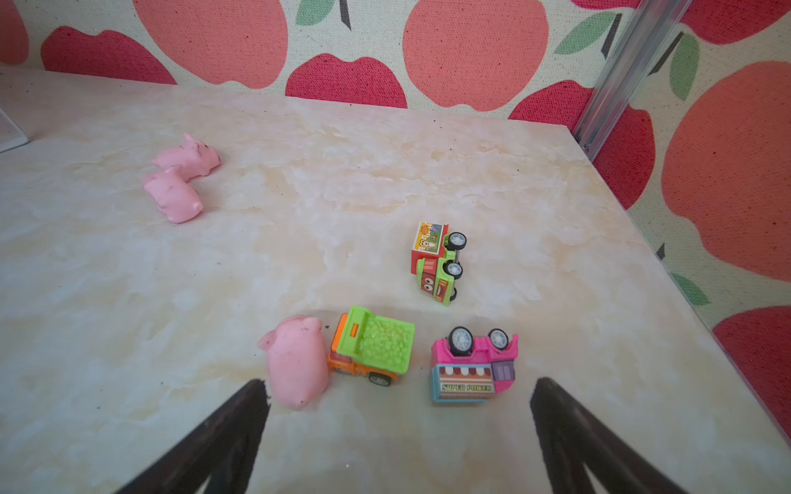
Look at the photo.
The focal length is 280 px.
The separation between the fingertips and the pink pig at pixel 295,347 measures 75 millimetres.
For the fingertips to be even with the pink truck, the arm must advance 41 millimetres.
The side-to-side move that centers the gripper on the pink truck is 40 millimetres to the right.
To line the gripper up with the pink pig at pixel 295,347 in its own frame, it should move 54 millimetres to the left and 28 millimetres down.
